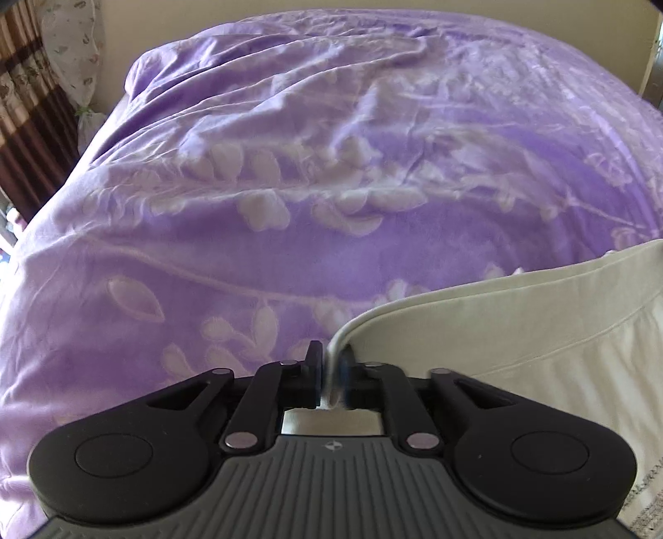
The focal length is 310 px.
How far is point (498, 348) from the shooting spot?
16.3cm

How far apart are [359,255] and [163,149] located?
0.209m

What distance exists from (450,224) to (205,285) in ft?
0.594

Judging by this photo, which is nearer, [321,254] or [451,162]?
[321,254]

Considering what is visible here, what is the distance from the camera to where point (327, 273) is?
0.206 metres

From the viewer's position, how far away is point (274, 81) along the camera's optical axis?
33.6 centimetres

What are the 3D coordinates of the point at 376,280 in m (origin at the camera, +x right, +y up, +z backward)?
(0.029, -0.002, -0.203)

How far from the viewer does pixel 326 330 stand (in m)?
0.189

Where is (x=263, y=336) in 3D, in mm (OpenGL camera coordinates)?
(-42, -36, -185)

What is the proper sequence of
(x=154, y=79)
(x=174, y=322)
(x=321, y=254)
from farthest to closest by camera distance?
(x=154, y=79) > (x=321, y=254) > (x=174, y=322)

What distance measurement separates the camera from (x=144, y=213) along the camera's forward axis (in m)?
0.200

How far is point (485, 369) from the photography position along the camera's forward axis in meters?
0.161

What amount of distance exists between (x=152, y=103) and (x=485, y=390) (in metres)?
0.455

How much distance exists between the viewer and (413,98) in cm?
32.4

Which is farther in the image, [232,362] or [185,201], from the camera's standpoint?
[185,201]

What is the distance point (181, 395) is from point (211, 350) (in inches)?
4.01

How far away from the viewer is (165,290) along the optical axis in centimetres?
18.2

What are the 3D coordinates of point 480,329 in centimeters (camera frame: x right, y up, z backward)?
(8.5, -3.0, -16.3)

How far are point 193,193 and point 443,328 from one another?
0.659 ft

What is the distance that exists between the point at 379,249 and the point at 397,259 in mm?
14

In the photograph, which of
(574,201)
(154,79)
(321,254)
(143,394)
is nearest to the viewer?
(143,394)

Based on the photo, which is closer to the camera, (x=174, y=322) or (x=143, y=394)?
(x=143, y=394)

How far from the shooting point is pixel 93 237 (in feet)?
0.590
